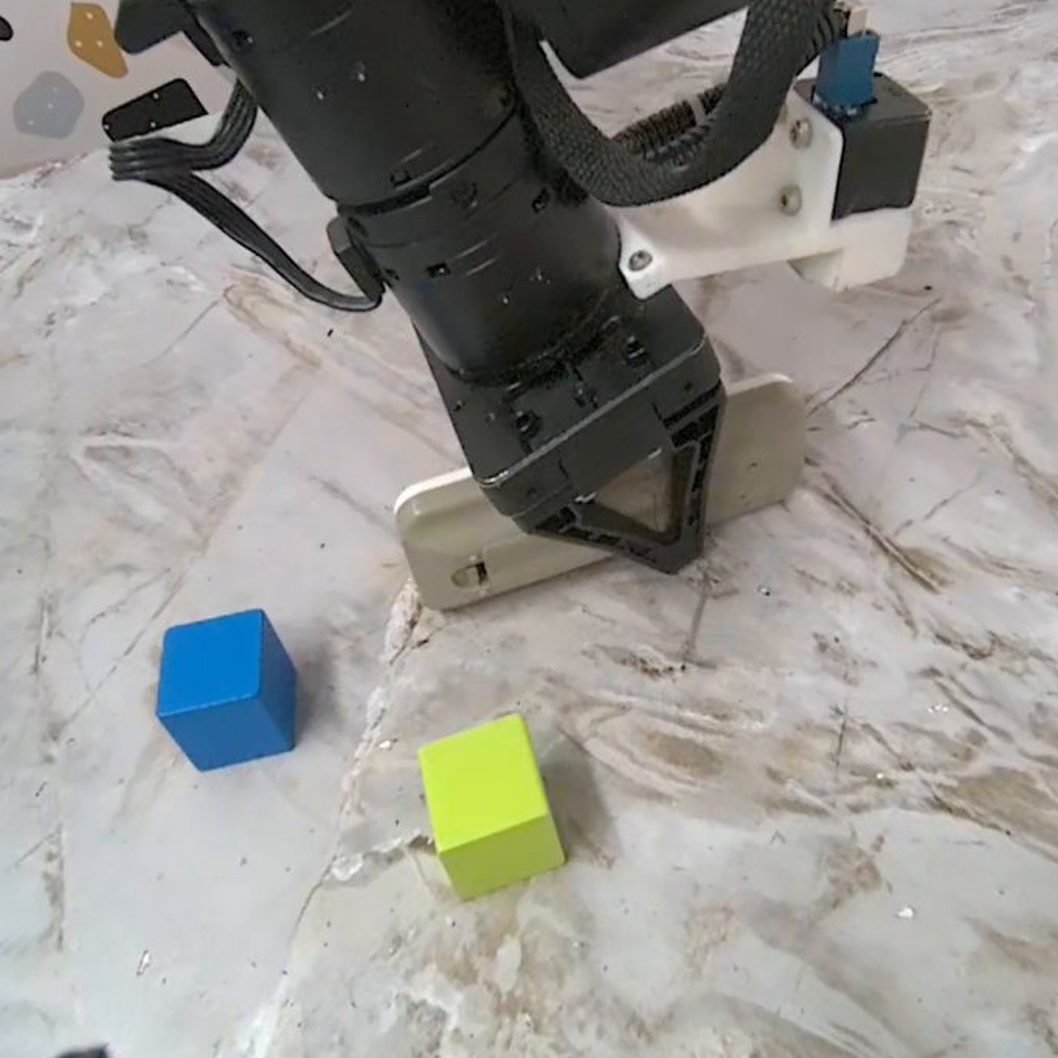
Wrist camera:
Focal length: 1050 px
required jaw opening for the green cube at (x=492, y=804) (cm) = 3.0
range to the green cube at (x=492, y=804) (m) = 0.268
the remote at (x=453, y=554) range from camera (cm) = 33.2
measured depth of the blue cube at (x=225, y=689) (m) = 0.298
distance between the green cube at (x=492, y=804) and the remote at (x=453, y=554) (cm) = 8.8
